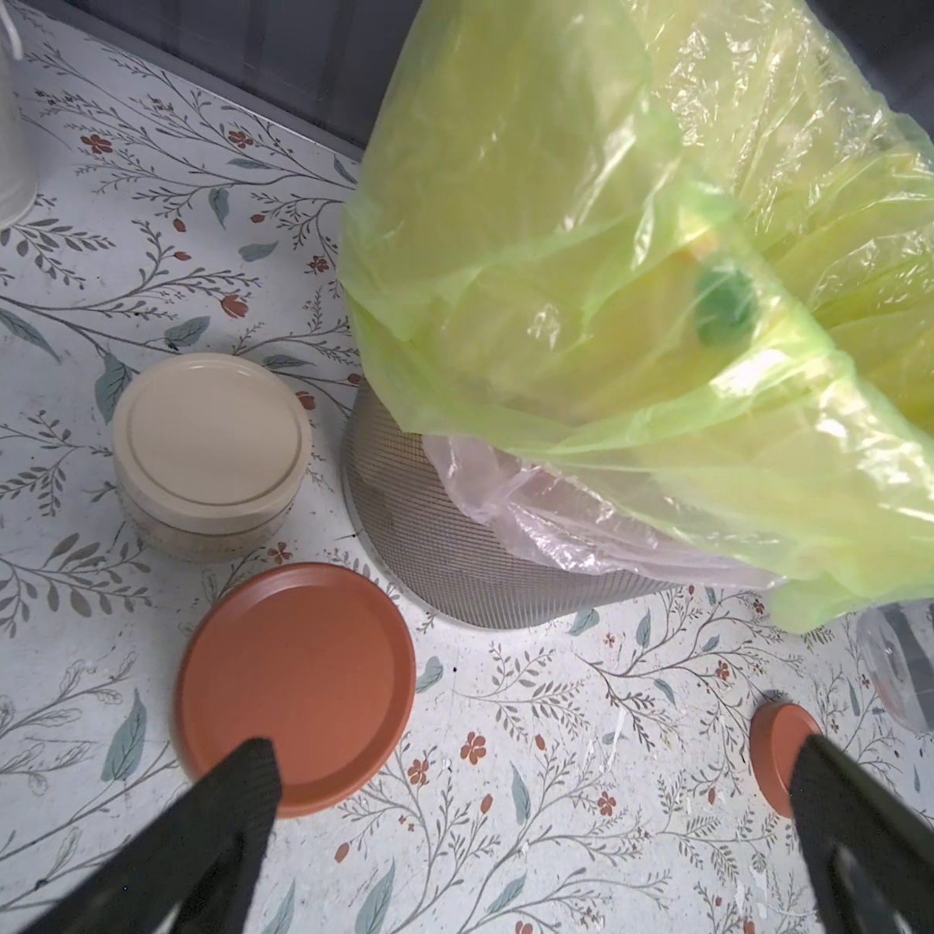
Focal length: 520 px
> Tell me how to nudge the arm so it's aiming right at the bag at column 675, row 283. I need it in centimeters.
2.9 cm to the right, then 7.1 cm up
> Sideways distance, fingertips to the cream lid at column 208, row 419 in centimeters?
14.7 cm to the left
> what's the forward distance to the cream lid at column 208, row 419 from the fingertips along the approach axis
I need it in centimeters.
roughly 15.9 cm
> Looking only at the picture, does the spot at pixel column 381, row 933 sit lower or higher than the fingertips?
lower
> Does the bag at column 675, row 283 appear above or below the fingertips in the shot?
above
